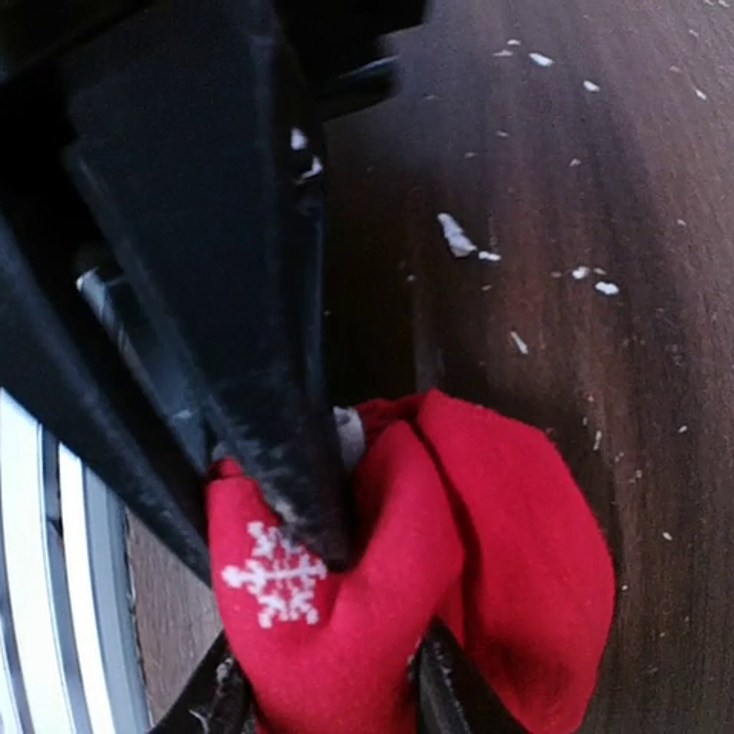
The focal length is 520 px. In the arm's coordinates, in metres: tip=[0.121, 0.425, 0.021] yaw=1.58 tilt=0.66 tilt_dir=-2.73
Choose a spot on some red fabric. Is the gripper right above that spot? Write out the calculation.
Red fabric: at (480, 528)
Going straight down, the gripper lands at: (334, 642)
Offset right in the picture: about 0.028 m
Offset up in the picture: about 0.024 m
Picture right, in the arm's axes = (cos(yaw), sin(yaw)) = (cos(1.58), sin(1.58)) = (-0.009, 1.000)
Picture up, in the arm's axes = (-sin(yaw), cos(yaw)) = (-1.000, -0.009)
Move = offset right * picture right + offset up * picture up = 0.028 * (-0.009, 1.000) + 0.024 * (-1.000, -0.009) = (-0.024, 0.028) m
Target = tip + move = (0.121, 0.425) + (-0.024, 0.028) = (0.097, 0.453) m
Length of the move = sqrt((-0.024)^2 + 0.028^2) = 0.037 m
Lined up (within 0.02 m)? 0.037 >= 0.02, so no
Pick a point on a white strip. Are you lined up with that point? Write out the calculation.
White strip: at (22, 480)
Going straight down, the gripper lands at: (334, 642)
Offset right in the picture: about -0.107 m
Offset up in the picture: about 0.028 m
Picture right, in the arm's axes = (cos(yaw), sin(yaw)) = (cos(1.58), sin(1.58)) = (-0.009, 1.000)
Picture up, in the arm's axes = (-sin(yaw), cos(yaw)) = (-1.000, -0.009)
Move = offset right * picture right + offset up * picture up = -0.107 * (-0.009, 1.000) + 0.028 * (-1.000, -0.009) = (-0.027, -0.107) m
Target = tip + move = (0.121, 0.425) + (-0.027, -0.107) = (0.094, 0.318) m
Length of the move = sqrt((-0.027)^2 + (-0.107)^2) = 0.110 m
Lined up (within 0.02 m)? 0.110 >= 0.02, so no
